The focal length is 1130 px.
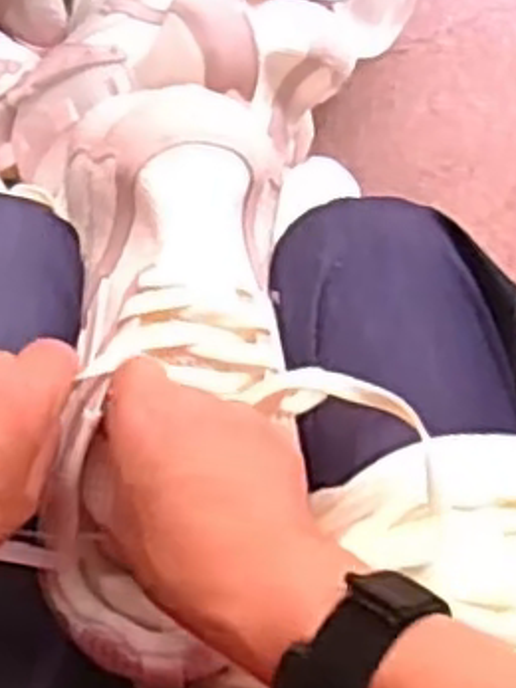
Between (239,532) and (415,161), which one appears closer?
(239,532)

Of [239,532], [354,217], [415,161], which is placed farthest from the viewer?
[415,161]

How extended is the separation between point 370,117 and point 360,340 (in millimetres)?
501

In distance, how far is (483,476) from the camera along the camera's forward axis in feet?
1.536

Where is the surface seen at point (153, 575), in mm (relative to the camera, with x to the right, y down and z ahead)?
(-34, 75, 385)

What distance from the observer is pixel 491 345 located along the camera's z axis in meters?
0.534

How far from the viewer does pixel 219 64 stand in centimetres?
68.3

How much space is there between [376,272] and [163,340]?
105mm

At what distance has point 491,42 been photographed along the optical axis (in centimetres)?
97.5

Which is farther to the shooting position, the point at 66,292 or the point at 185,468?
the point at 66,292

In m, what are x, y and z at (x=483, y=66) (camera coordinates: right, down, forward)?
(0.197, -0.242, 0.972)

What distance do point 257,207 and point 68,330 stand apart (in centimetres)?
10.1

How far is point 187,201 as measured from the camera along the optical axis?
0.480 m

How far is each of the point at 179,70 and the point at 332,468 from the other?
0.313 m

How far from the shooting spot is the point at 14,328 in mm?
477

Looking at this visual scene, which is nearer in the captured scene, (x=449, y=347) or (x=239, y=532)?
(x=239, y=532)

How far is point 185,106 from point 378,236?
4.16 inches

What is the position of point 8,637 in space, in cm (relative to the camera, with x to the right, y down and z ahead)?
(-9.7, 11.3, 45.7)

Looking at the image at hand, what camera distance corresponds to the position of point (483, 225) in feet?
3.123

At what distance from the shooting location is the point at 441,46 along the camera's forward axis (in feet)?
3.164

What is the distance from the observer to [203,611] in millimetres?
374

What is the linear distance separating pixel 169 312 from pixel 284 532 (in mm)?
114

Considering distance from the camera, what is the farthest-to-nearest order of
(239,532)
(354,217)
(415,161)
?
(415,161), (354,217), (239,532)
